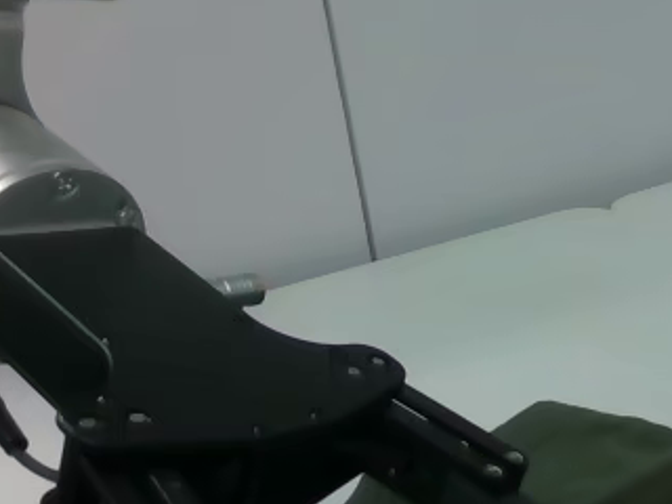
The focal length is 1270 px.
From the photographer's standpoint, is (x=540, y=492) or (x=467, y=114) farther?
(x=467, y=114)

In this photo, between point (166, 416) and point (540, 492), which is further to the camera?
point (540, 492)

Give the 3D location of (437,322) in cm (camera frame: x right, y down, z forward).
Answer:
(5.6, 3.9, 70.4)

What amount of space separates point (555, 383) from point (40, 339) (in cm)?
33.5

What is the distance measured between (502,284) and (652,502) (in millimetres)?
294

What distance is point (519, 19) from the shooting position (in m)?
0.829

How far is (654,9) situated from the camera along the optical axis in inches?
33.63

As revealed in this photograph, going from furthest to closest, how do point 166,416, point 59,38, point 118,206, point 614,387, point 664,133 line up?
1. point 664,133
2. point 59,38
3. point 614,387
4. point 118,206
5. point 166,416

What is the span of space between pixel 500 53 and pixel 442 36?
1.70 inches

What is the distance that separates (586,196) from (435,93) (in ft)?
0.455

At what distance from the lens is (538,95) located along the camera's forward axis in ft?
2.787

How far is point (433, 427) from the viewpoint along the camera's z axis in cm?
31.1

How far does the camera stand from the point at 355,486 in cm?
53.7

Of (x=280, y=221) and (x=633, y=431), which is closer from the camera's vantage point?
(x=633, y=431)

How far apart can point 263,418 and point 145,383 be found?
0.027 meters

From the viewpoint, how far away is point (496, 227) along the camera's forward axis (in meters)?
0.870

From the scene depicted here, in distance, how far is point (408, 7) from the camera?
0.806 meters

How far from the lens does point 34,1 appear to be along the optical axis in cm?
75.0

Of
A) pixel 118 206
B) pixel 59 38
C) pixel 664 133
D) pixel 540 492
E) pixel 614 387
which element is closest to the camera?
pixel 118 206

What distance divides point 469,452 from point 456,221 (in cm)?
56.1

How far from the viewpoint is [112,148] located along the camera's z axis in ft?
2.573

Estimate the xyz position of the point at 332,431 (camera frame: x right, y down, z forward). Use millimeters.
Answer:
(-1, 42, 298)

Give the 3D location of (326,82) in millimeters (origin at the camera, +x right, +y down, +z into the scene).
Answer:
(-6, -106, 807)
